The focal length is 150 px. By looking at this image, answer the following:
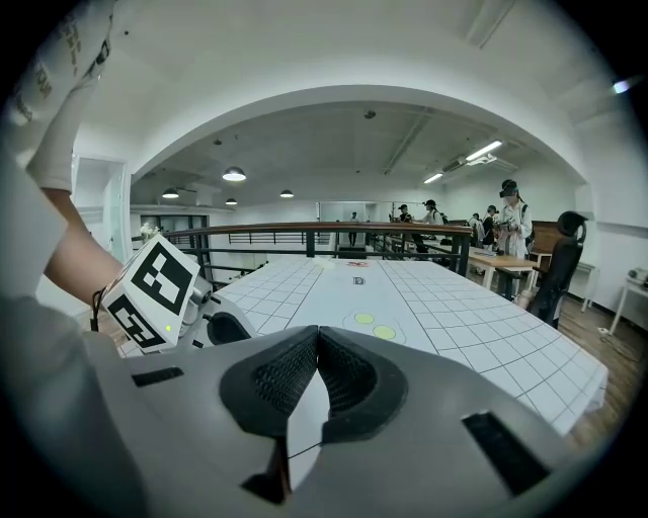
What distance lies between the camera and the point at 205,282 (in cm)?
14.6

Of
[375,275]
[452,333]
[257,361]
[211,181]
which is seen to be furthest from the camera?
[211,181]

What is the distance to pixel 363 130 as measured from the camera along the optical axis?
2690mm

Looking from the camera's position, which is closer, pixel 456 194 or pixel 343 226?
pixel 343 226

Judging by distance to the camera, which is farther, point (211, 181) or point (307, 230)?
point (211, 181)

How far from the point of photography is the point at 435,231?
0.945m

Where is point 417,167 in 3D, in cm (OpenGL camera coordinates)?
(304.2, 279.1, -398.7)

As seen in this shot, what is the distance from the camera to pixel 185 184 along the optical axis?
3.770 meters

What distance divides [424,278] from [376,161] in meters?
4.741

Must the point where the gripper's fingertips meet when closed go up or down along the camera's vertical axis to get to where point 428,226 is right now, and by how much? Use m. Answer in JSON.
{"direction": "up", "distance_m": 0.264}

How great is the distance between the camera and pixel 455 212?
3954 millimetres

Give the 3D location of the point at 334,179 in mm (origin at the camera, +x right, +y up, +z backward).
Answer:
(433, 2553, -4826)

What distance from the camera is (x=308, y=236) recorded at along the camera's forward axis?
1.159m

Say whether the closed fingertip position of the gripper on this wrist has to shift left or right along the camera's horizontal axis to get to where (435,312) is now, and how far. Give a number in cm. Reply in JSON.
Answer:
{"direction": "right", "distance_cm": 30.4}

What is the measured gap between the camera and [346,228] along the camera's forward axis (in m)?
1.062

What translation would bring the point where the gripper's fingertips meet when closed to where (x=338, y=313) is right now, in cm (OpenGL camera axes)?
(4.9, -9.1, -25.6)

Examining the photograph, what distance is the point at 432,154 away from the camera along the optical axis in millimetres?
3100

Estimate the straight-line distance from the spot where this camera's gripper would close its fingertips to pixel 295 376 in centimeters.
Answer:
3.7

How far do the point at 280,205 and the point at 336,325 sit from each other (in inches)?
213.85

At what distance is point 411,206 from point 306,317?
558.0 cm

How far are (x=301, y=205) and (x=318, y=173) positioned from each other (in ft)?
4.105

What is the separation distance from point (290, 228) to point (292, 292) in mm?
743

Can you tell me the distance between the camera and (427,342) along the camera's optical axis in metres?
0.235

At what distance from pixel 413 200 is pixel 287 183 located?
14.357 ft

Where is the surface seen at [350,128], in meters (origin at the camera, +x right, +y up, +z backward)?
(0.619, 2.694, -2.679)

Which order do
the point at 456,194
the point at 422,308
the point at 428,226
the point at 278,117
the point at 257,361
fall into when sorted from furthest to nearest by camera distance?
the point at 456,194 → the point at 278,117 → the point at 428,226 → the point at 422,308 → the point at 257,361

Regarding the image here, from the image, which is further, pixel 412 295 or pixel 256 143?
pixel 256 143
